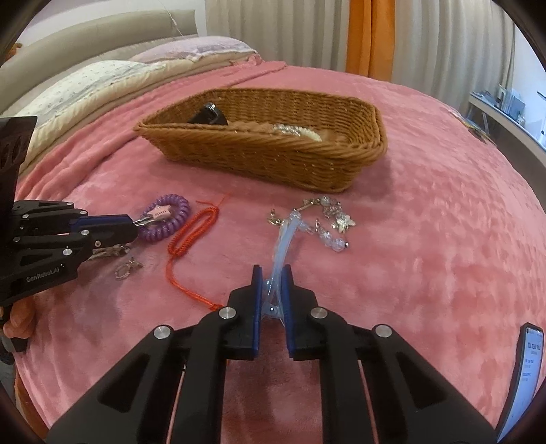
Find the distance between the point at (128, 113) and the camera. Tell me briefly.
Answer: From the viewpoint of this photo, the point at (128, 113) is 39.4 cm away.
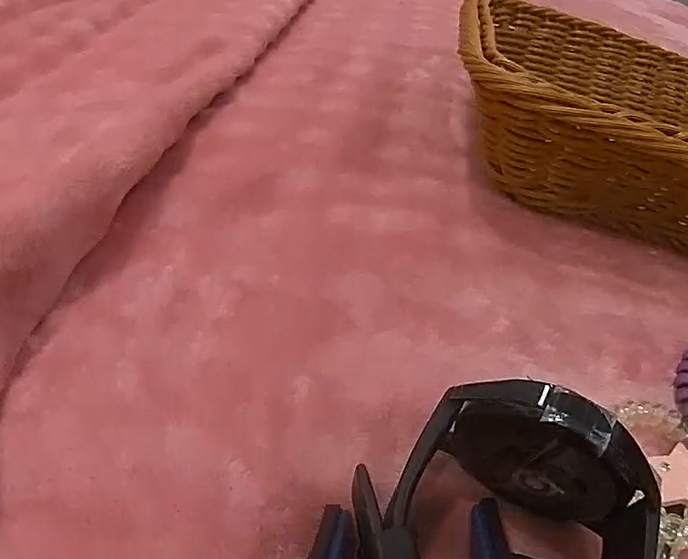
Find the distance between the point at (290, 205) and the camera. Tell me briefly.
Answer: From the viewpoint of this photo, the point at (290, 205) is 20.7 cm away.
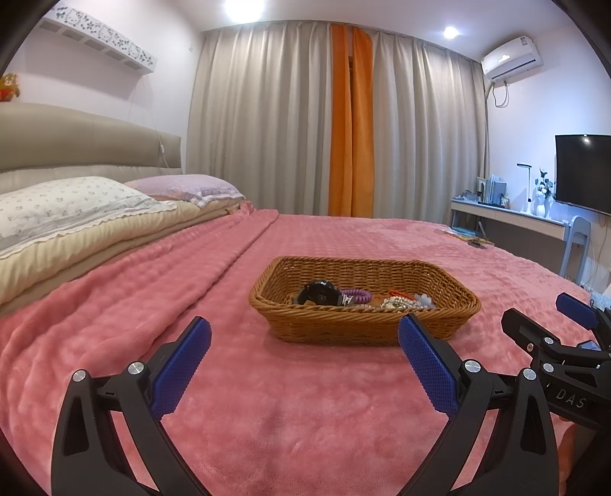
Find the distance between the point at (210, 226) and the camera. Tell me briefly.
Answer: From the viewpoint of this photo, the point at (210, 226) is 81.5 cm away.
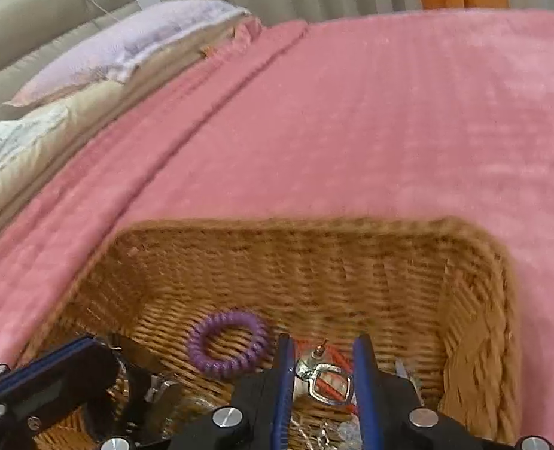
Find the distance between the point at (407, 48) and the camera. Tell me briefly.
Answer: From the viewpoint of this photo, the point at (407, 48) is 64.2 cm away.
